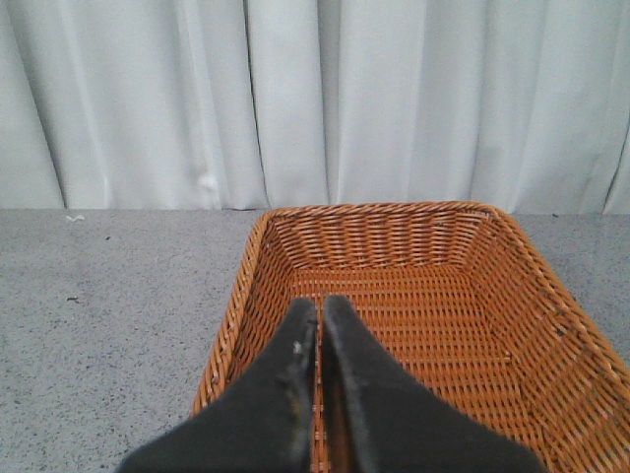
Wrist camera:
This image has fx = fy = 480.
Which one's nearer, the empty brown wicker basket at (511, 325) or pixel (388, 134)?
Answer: The empty brown wicker basket at (511, 325).
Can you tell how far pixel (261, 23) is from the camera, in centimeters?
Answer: 54.4 centimeters.
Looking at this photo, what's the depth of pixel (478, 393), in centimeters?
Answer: 33.7 centimeters.
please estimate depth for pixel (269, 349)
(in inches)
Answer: 3.4 inches.
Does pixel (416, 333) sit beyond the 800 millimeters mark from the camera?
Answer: Nope.
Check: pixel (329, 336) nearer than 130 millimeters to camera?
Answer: Yep.
